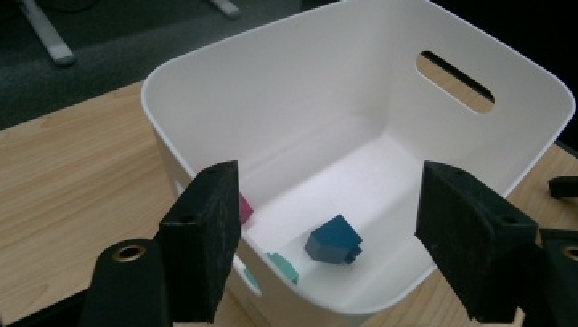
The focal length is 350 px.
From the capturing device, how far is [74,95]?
1241mm

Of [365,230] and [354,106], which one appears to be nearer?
[365,230]

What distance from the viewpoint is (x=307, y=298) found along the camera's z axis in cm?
13.2

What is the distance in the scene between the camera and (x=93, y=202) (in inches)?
12.08

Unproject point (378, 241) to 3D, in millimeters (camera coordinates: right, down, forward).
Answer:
(80, 70, 311)

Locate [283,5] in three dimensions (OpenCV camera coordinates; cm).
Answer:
(-2.8, -81.1, 179.8)

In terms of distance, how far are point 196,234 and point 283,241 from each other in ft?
0.780

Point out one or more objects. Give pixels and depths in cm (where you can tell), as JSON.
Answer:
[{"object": "dark blue brick", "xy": [336, 241], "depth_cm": 27.0}, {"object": "bin", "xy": [357, 72], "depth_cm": 35.4}, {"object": "magenta brick", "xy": [246, 209]}]

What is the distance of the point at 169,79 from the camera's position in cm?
21.0

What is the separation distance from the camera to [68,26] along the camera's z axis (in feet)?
4.835

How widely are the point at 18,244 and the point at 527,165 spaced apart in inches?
14.38

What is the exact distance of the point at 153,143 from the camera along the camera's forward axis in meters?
0.355

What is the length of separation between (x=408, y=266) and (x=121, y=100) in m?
0.339

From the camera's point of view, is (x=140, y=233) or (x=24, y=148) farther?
(x=24, y=148)

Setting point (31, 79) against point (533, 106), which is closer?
point (533, 106)

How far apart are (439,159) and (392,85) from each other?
3.56 inches

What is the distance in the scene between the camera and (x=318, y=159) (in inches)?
14.10

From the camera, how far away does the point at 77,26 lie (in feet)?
4.861
